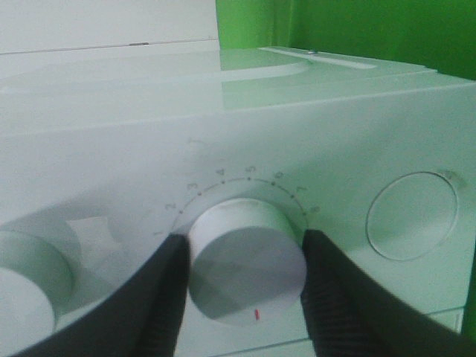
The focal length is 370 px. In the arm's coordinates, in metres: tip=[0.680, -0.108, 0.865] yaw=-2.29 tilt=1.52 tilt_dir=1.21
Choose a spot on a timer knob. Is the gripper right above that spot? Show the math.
Timer knob: at (242, 277)
Spot straight below the gripper: (238, 261)
Error right in the image ~ 0.010 m
Error up in the image ~ 0.008 m, after correcting for the viewing angle (in raw pixels, the point is below the landing spot)
Image right, in the arm's axes = (cos(yaw), sin(yaw)) = (cos(-2.29), sin(-2.29)) = (-0.659, -0.752)
Image up, in the arm's axes = (-sin(yaw), cos(yaw)) = (0.752, -0.659)
Move = error right * image right + error up * image up = 0.010 * (-0.659, -0.752) + 0.008 * (0.752, -0.659) = (-0.001, -0.013) m
New position = tip + move = (0.680, -0.108) + (-0.001, -0.013) = (0.679, -0.121) m
Distance to move = sqrt((-0.001)**2 + (-0.013)**2) = 0.013 m
Lined up (within 0.02 m)? 0.013 < 0.02, so yes
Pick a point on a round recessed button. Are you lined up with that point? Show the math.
Round recessed button: at (412, 216)
Spot straight below the gripper: (238, 261)
Error right in the image ~ -0.013 m, after correcting for the viewing angle (in raw pixels, the point is right of the landing spot)
Error up in the image ~ 0.003 m
Image right, in the arm's axes = (cos(yaw), sin(yaw)) = (cos(-2.29), sin(-2.29)) = (-0.659, -0.752)
Image up, in the arm's axes = (-sin(yaw), cos(yaw)) = (0.752, -0.659)
Move = error right * image right + error up * image up = -0.013 * (-0.659, -0.752) + 0.003 * (0.752, -0.659) = (0.011, 0.008) m
New position = tip + move = (0.680, -0.108) + (0.011, 0.008) = (0.691, -0.100) m
Distance to move = sqrt(0.011**2 + 0.008**2) = 0.014 m
Lined up (within 0.02 m)? 0.014 < 0.02, so yes
